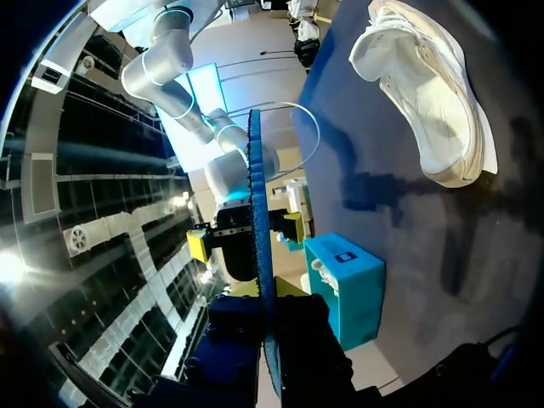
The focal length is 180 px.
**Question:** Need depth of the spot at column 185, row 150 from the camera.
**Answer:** That's 158.9 centimeters.

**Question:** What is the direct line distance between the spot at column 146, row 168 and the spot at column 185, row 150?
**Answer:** It comes to 431.1 centimeters.

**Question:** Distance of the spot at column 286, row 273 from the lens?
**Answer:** Looks like 277.9 centimeters.

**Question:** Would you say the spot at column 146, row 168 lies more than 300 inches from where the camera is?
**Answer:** No

